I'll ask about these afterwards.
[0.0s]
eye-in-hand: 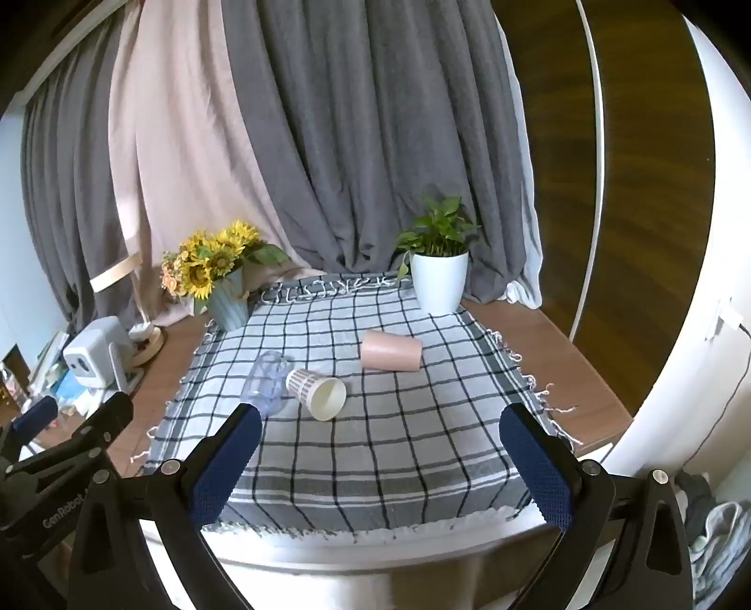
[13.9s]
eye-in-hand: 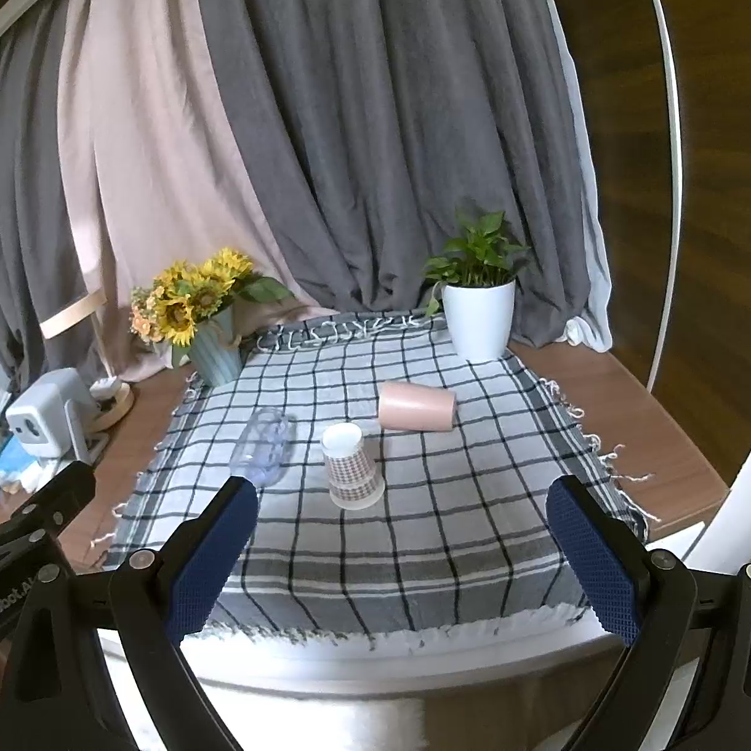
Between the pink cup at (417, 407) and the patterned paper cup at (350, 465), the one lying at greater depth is the pink cup.
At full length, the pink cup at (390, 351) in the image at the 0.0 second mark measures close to 10.8cm.
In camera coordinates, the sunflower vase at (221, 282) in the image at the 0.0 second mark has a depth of 62.2cm.
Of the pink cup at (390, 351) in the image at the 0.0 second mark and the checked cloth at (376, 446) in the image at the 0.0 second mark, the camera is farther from the pink cup.
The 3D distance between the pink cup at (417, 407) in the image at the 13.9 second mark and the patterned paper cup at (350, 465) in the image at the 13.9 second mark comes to 14.9cm.
